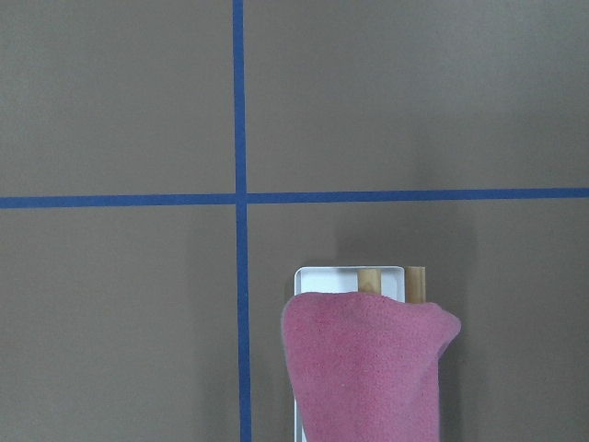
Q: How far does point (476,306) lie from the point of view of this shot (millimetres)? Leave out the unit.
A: 414
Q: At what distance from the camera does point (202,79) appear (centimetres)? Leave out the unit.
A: 41.1
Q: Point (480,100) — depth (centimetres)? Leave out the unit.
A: 43.4
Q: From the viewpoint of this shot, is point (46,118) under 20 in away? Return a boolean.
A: true
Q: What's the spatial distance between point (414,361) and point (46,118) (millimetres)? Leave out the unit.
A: 378
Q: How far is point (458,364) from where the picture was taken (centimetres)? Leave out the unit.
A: 40.8
